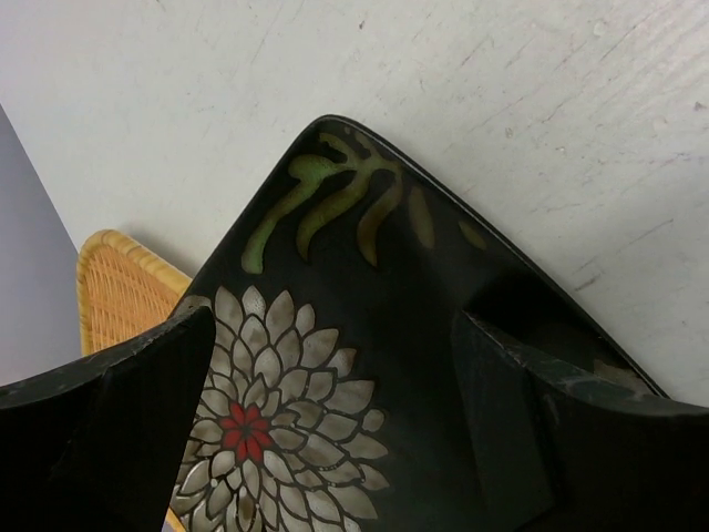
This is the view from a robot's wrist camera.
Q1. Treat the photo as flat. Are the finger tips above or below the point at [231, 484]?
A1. above

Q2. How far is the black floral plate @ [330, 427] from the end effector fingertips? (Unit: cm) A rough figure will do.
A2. 6 cm

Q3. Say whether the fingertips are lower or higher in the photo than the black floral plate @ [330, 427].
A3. higher

